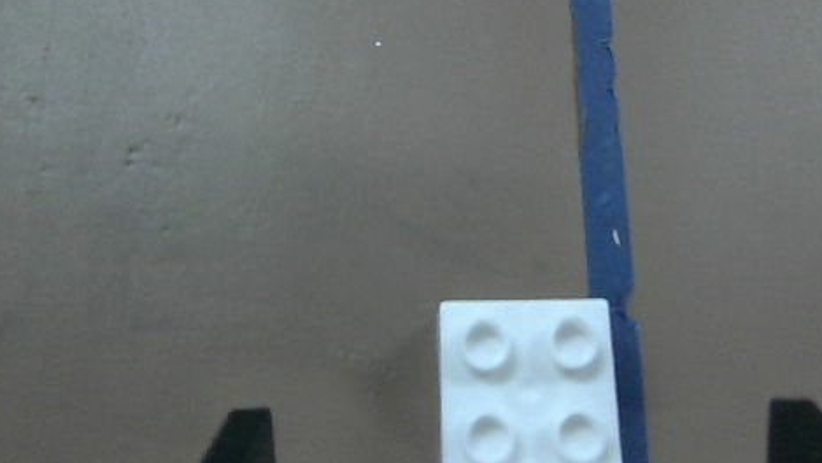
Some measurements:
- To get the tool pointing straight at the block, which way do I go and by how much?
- 0.1 inches right, 0.6 inches up
